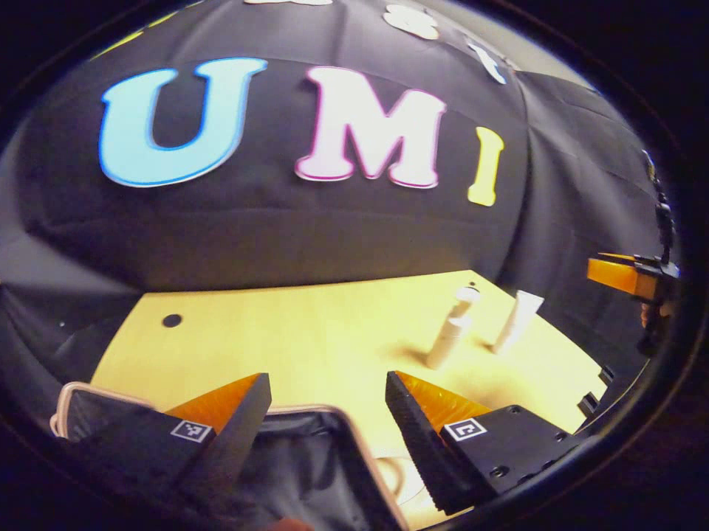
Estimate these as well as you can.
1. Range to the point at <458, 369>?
36.8 cm
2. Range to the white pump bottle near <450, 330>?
33.5 cm
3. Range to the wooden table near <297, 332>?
44.5 cm
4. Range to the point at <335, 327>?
47.3 cm
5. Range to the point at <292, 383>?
32.1 cm
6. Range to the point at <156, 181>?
31.3 cm
